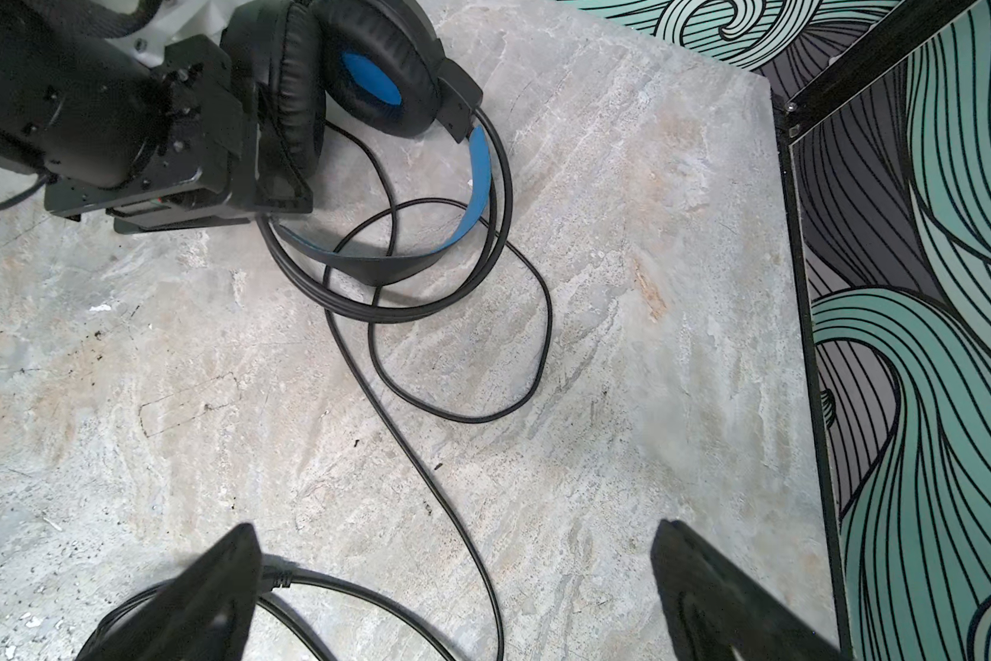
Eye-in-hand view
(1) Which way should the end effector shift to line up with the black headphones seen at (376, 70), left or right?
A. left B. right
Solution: A
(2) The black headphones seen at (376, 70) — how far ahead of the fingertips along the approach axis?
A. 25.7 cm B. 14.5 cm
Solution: A
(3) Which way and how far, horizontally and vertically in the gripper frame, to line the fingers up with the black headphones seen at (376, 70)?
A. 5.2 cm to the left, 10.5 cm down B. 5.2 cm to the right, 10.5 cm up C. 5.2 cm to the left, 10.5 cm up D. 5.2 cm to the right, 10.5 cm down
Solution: C
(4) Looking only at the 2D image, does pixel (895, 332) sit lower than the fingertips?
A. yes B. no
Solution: B
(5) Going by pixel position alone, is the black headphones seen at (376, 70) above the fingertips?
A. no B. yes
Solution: B
